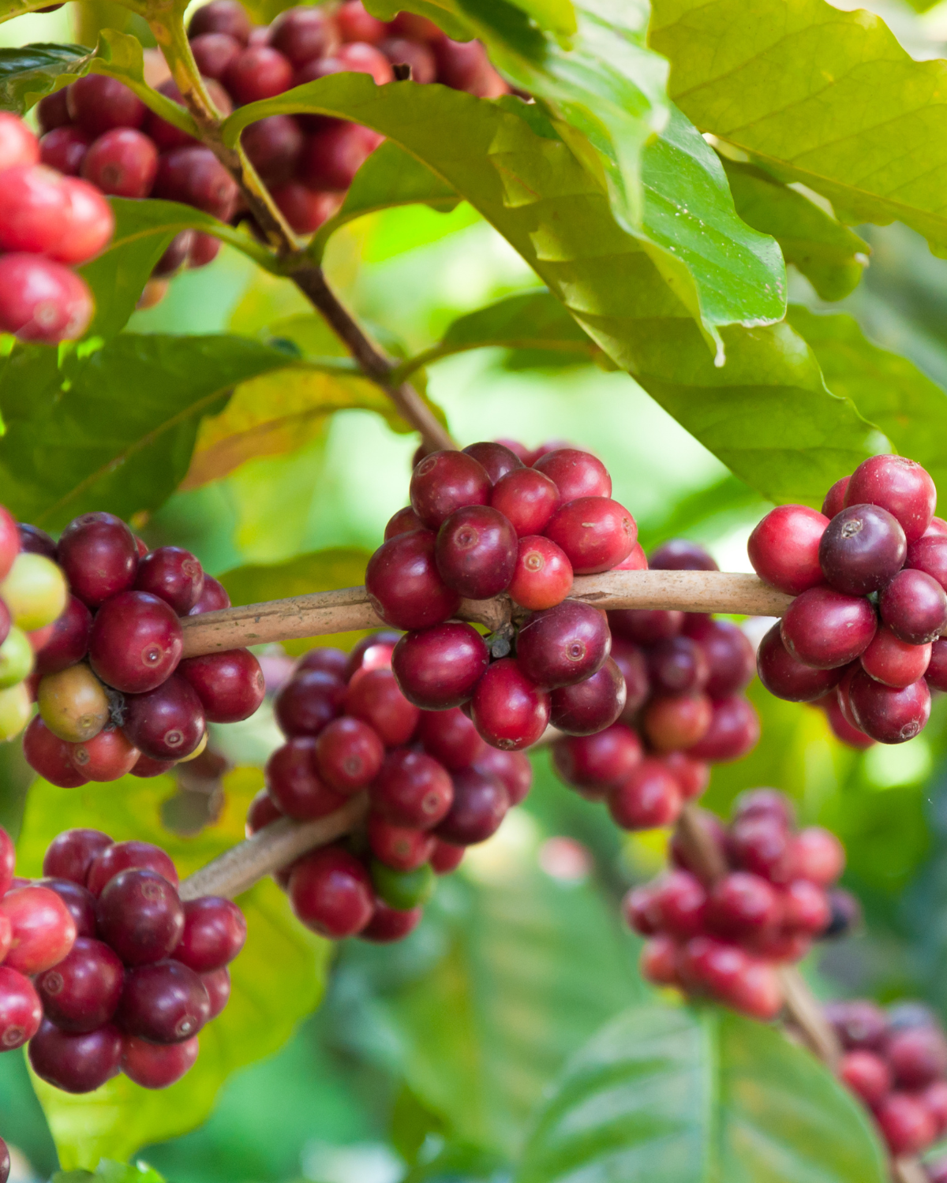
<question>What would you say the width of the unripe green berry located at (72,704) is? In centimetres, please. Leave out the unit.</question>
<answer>1.1</answer>
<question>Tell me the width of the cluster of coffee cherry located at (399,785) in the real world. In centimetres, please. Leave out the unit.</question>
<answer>5.1</answer>
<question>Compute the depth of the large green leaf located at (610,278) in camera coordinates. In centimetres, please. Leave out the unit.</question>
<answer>30.5</answer>
